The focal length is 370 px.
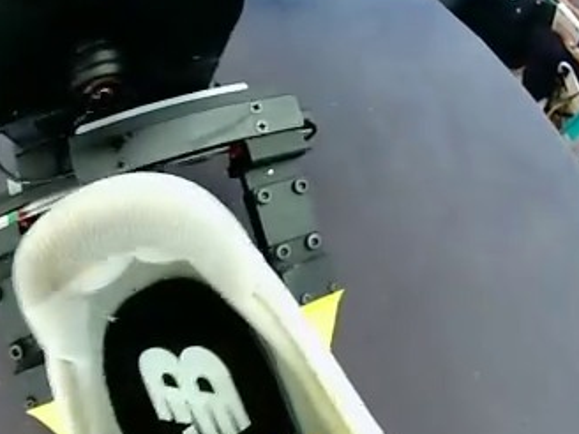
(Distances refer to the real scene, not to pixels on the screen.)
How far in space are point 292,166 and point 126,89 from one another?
0.064 meters

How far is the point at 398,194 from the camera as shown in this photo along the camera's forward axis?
221 mm

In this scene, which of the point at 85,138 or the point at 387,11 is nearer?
the point at 85,138

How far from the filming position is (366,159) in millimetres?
230

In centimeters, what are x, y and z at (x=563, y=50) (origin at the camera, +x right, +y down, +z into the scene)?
(115.4, -81.8, 119.5)

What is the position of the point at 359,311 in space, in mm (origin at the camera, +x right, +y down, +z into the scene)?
(35, 47, 182)

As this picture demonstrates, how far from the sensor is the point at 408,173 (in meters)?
0.232

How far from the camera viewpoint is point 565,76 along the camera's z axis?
1244 mm

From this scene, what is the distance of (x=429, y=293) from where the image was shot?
0.637ft

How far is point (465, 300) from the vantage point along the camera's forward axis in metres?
0.197

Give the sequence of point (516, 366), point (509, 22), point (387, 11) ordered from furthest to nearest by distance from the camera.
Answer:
point (509, 22) → point (387, 11) → point (516, 366)

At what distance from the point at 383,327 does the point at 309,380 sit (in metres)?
0.104

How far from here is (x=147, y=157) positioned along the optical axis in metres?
0.107

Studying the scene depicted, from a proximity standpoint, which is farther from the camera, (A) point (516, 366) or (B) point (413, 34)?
(B) point (413, 34)

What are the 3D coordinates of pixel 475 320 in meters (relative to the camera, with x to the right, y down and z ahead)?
(0.109, 0.056, 0.192)

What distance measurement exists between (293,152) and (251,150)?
0.015 metres

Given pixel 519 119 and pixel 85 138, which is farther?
pixel 519 119

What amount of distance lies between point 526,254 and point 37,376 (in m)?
0.282

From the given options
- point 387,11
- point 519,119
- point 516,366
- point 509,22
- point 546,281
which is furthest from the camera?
point 509,22

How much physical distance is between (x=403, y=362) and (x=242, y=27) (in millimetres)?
270

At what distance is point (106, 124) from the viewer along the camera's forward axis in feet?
0.336

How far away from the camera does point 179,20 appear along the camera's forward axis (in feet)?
0.245

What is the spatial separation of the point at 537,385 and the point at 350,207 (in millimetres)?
164
